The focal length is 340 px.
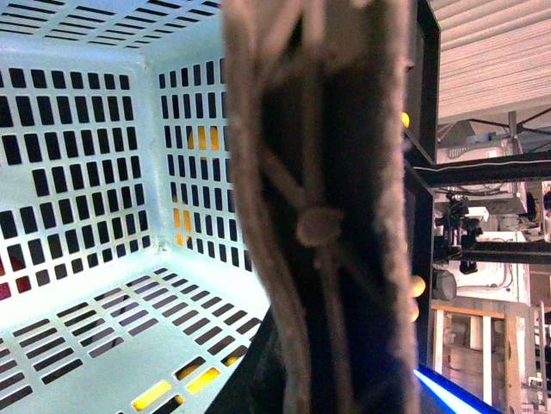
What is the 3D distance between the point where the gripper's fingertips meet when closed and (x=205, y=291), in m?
0.231

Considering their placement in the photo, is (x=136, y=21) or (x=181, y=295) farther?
(x=181, y=295)

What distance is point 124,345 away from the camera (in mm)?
248

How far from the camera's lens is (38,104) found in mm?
255

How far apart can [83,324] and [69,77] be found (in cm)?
19.6

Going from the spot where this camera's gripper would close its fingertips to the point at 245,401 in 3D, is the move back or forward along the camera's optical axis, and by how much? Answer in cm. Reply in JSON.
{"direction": "back", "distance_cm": 4.8}

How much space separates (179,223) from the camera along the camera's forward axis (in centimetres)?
34.7

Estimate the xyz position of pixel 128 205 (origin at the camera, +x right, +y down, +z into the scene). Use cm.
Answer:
(-14.1, -0.6, 33.1)

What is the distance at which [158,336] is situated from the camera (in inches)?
10.17

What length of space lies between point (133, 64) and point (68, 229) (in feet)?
0.503

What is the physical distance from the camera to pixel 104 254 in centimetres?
32.2

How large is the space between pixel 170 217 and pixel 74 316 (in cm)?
12.1

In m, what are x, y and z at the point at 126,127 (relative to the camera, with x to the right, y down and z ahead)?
(-0.135, -0.077, 0.312)

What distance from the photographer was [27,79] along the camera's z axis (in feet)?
0.809

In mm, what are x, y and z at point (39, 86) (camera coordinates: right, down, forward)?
(-176, -93, 254)

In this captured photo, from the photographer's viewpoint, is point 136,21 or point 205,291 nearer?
point 136,21

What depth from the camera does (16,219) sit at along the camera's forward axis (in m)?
0.260

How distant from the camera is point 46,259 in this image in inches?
11.08

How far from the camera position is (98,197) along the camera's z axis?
1.004 feet

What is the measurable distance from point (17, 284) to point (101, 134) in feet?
0.449

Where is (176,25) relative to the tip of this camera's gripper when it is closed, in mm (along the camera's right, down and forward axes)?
(-74, -145, 126)

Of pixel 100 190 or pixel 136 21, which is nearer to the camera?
pixel 136 21

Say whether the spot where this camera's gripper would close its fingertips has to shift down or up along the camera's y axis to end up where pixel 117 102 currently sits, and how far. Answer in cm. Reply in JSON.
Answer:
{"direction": "up", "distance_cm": 11.7}

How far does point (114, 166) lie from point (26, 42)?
0.109m
